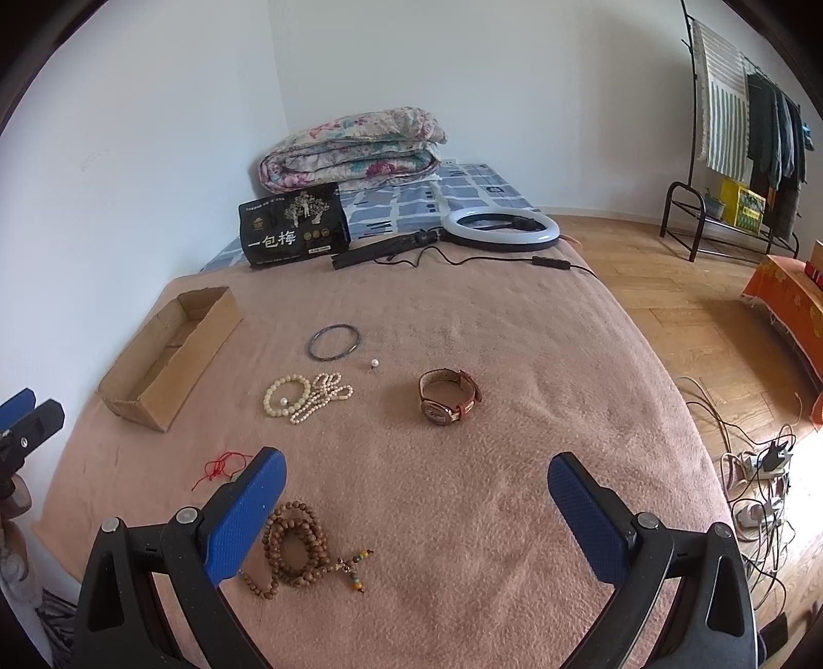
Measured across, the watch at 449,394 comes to 6.1 centimeters.
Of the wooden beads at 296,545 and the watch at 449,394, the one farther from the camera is the watch.
